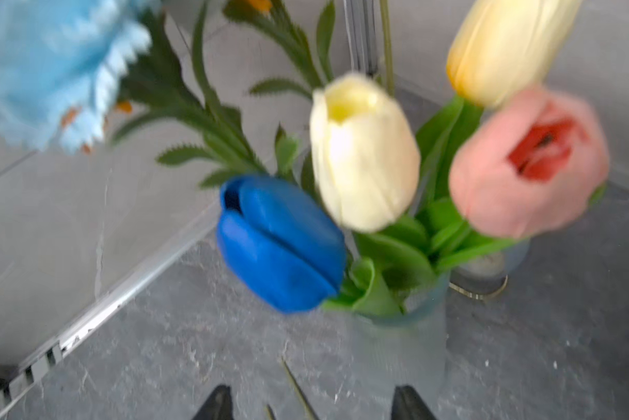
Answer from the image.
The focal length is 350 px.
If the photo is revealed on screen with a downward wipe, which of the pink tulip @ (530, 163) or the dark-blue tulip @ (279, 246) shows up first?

the pink tulip

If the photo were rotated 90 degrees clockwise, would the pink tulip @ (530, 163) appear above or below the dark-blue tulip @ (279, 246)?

below

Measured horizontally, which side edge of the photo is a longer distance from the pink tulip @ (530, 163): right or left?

left

